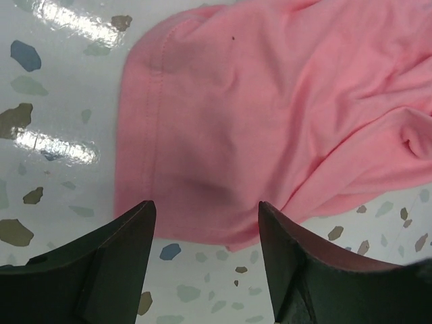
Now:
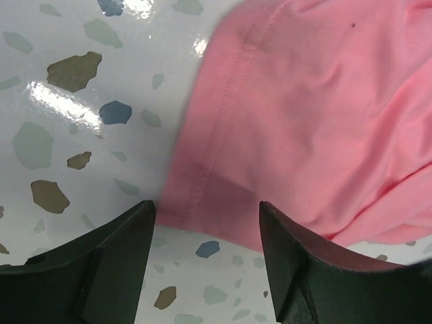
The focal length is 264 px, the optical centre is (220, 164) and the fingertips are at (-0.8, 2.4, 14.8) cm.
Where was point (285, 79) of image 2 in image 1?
[194, 92]
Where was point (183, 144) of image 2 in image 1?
[122, 164]
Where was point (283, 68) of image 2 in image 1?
[189, 83]
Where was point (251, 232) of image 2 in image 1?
[206, 229]
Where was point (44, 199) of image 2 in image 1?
[9, 236]
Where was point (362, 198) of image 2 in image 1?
[291, 180]
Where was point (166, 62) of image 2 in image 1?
[89, 98]
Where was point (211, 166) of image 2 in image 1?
[151, 178]
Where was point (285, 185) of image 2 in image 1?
[222, 181]
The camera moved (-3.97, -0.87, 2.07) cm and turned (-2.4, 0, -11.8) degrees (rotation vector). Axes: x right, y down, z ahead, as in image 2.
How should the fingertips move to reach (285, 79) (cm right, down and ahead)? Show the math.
Match in image 1: (194, 92)
Lens distortion: small
Corrected for the turn = (194, 92) rotated by (2.4, 0, 11.8) degrees = (210, 76)
Parallax in x = 210 − 285 = -75 px
Pixels from centre = 210 − 220 = -10 px
Depth = (focal length × move right − pixels from centre × move ahead) / parallax = (264 × (-3.97) − (-10) × 2.07) / (-75) = (-1048.08 − (-20.7)) / (-75) = -1027.38 / (-75) = 13.7 cm
Right of the camera = (x − centre x) × depth / focal length = (285 − 220) × 13.7 / 264 = 3.4 cm
Down from the camera = (y − centre y) × depth / focal length = (79 − 164) × 13.7 / 264 = -4.4 cm
From the fingertips = (right, down, depth) − fingertips = (3.4, -4.4, 13.7) − (-0.8, 2.4, 14.8) = (4.2, -6.8, -1.1) cm
If I closed now, would that point be between the fingertips? no
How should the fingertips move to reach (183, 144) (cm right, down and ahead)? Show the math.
Match in image 1: (122, 164)
Lens distortion: small
Corrected for the turn = (122, 164) rotated by (2.4, 0, 11.8) degrees = (125, 133)
Parallax in x = 125 − 183 = -58 px
Pixels from centre = 125 − 220 = -95 px
Depth = (focal length × move right − pixels from centre × move ahead) / parallax = (264 × (-3.97) − (-95) × 2.07) / (-58) = (-1048.08 − (-196.65)) / (-58) = -851.43 / (-58) = 14.7 cm
Right of the camera = (x − centre x) × depth / focal length = (183 − 220) × 14.7 / 264 = -2.1 cm
Down from the camera = (y − centre y) × depth / focal length = (144 − 164) × 14.7 / 264 = -1.1 cm
From the fingertips = (right, down, depth) − fingertips = (-2.1, -1.1, 14.7) − (-0.8, 2.4, 14.8) = (-1.3, -3.5, -0.1) cm
If I closed now, would that point be between the fingertips? no
